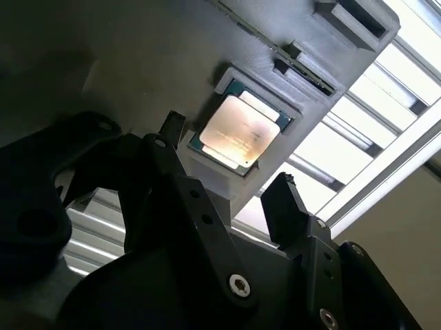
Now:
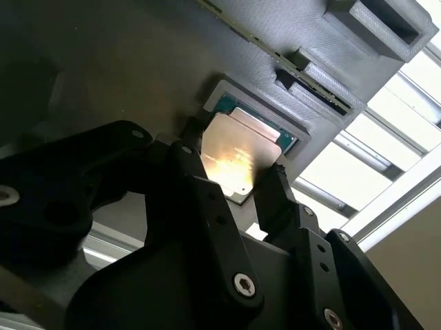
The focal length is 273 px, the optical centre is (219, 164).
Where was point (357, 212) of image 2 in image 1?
[344, 185]
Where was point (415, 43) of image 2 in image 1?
[383, 37]
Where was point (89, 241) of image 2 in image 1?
[109, 213]
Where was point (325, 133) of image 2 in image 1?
[315, 113]
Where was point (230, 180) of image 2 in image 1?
[236, 154]
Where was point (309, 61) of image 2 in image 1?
[301, 51]
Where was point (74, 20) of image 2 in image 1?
[110, 17]
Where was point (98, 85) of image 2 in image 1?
[126, 71]
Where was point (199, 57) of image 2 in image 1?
[211, 48]
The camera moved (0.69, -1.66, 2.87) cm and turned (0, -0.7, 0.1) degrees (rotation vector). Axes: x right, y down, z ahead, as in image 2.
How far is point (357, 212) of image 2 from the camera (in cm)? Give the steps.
In image 1: (344, 185)
Lens distortion: small
Without the rotation = (344, 185) rotated by (0, 0.7, -0.1) degrees = (348, 185)
Shift in y = 185 − 212 = -27 px
Pixels from centre = 185 − 164 = 21 px
Depth = (focal length × move down − pixels from centre × move ahead) / shift = (273 × (-1.66) − 21 × 2.87) / (-27) = (-453.18 − 60.27) / (-27) = -513.45 / (-27) = 19.0 cm
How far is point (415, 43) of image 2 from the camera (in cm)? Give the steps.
In image 1: (383, 37)
Lens distortion: small
Without the rotation = (383, 37) rotated by (0, 0.7, -0.1) degrees = (387, 36)
Shift in x = 387 − 415 = -28 px
Pixels from centre = 387 − 219 = 168 px
Depth = (focal length × move right − pixels from centre × move ahead) / shift = (273 × 0.69 − 168 × 2.87) / (-28) = (188.37 − 482.16) / (-28) = -293.79 / (-28) = 10.5 cm
